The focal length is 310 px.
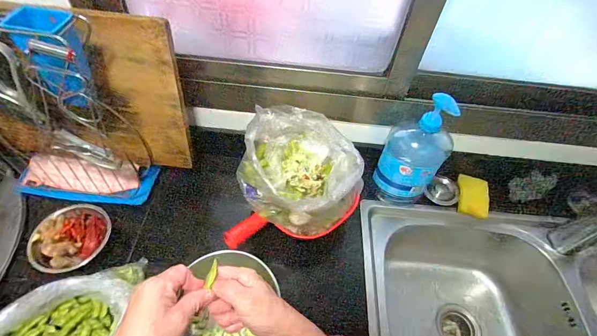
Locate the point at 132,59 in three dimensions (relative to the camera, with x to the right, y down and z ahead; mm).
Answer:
(-270, -177, 512)

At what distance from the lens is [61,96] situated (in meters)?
0.46

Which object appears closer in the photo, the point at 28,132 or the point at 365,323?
the point at 365,323

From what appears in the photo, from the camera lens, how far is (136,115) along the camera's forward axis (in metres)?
0.58

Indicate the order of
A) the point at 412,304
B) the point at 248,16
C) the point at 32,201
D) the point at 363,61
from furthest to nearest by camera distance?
1. the point at 412,304
2. the point at 32,201
3. the point at 363,61
4. the point at 248,16

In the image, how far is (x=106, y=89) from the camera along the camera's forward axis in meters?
0.54

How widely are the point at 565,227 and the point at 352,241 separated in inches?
19.07

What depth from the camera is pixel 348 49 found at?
0.56 metres

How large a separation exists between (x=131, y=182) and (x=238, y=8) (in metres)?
0.42

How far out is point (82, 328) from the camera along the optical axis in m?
0.51

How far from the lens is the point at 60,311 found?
51.6 cm

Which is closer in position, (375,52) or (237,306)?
(237,306)

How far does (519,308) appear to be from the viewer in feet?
2.44

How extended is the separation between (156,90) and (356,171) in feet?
1.21

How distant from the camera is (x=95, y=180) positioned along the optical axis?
0.63 metres

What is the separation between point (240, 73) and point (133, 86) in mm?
193

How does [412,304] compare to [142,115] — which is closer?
[142,115]

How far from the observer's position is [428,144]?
60.5 cm

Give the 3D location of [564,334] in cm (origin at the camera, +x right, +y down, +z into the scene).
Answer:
(54.1, 33.7, 64.0)

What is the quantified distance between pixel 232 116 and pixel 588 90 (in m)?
0.81

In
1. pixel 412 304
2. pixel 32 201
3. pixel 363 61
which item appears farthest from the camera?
pixel 412 304

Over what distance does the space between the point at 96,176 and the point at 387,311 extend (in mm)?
729

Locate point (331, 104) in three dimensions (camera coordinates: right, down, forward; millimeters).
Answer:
(79, -151, 747)
